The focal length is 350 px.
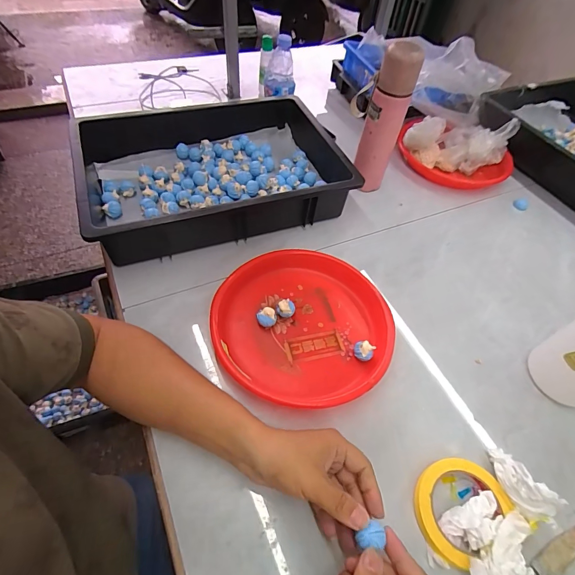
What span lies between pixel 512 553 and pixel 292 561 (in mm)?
224

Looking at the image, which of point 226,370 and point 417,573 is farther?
point 226,370

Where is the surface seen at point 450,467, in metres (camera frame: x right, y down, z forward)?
(0.192, 0.212, 0.409)

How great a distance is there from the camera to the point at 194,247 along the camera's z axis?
0.590 m

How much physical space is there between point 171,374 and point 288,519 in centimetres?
20.8

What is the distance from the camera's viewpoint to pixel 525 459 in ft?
1.436

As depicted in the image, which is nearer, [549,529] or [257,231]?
[549,529]

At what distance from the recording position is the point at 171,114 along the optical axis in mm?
667

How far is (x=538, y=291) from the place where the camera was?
1.948 feet

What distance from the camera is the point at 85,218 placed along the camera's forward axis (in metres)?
0.482

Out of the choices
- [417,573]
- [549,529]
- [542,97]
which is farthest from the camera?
[542,97]

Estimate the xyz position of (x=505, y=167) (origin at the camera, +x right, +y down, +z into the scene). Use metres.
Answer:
(0.490, -0.269, 0.783)

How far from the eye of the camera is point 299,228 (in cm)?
64.4

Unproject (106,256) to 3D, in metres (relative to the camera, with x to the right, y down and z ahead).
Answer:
(-0.277, -0.047, 0.533)

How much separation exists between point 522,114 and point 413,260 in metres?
0.583

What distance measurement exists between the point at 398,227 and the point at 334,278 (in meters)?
0.208

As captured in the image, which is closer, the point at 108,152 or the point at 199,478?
the point at 199,478

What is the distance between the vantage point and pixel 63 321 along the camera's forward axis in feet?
1.198

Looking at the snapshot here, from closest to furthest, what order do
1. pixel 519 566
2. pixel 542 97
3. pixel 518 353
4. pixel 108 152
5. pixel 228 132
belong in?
pixel 519 566, pixel 518 353, pixel 108 152, pixel 228 132, pixel 542 97

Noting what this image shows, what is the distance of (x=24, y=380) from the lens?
31.9 centimetres

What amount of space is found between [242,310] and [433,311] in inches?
12.05

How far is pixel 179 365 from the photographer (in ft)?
1.338

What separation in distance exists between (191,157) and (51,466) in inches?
22.34
